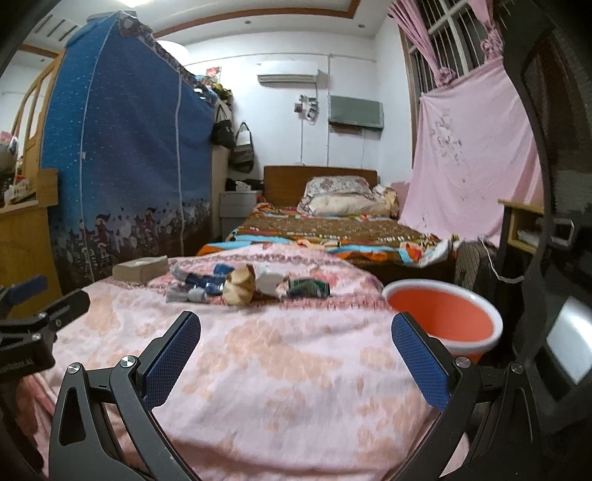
<question>Camera distance of the spot at x=224, y=97?</question>
<answer>It's 236.2 cm away.</answer>
<question>Which one is less deep in the scene, the orange basin @ x=442, y=320 or the blue fabric wardrobe @ x=122, y=166?</question>
<answer>The nearer one is the orange basin.</answer>
<question>what is distance of the white scrap @ x=268, y=282 to the camera</question>
<answer>Looks like 35.6 cm.</answer>
<question>What depth would a depth sensor at the camera report for the crumpled tan paper @ x=241, y=284?</question>
<answer>30.8 cm.</answer>
<question>Depth comparison between the green crushed can @ x=309, y=288 and the spot at x=366, y=168: which is farther?</question>
<answer>The spot at x=366, y=168 is more distant.</answer>
<question>Next: the thick book @ x=141, y=269 or the pink floral quilt @ x=281, y=370, which is closer to the camera?</question>
<answer>The pink floral quilt is the nearer one.</answer>
